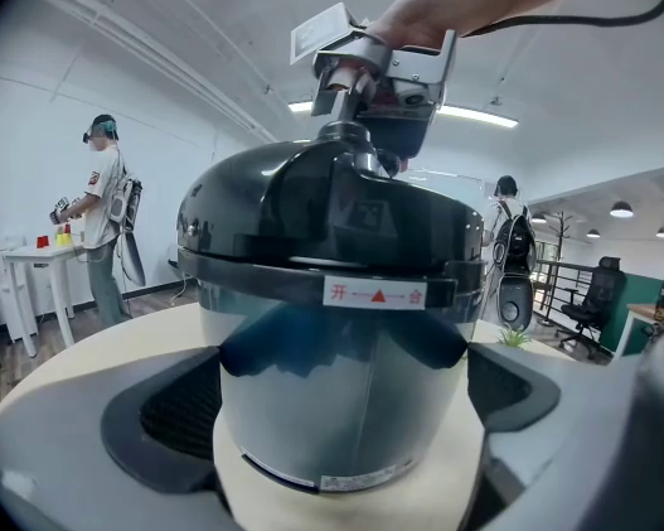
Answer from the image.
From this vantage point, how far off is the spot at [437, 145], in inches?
119.8
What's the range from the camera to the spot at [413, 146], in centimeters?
18.3
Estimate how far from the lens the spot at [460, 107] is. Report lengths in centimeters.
176.0
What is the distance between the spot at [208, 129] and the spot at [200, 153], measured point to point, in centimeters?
45.5
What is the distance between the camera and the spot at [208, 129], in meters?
2.490
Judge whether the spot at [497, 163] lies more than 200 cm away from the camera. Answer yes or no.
Yes.
